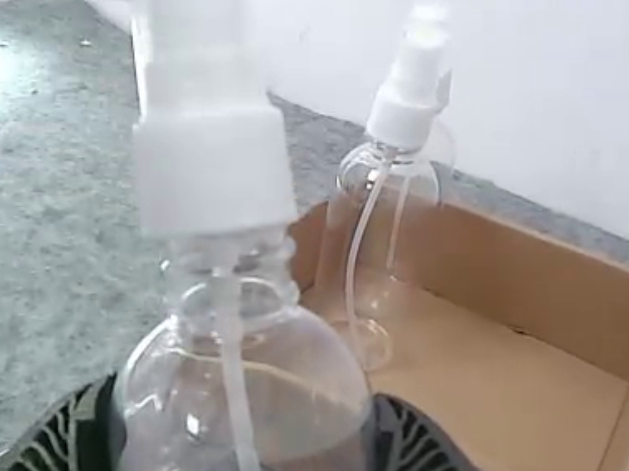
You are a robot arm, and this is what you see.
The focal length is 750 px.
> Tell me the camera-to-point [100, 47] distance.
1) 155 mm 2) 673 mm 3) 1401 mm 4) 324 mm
2
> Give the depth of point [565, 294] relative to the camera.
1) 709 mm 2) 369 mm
2
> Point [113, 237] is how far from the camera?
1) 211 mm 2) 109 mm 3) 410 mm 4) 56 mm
3
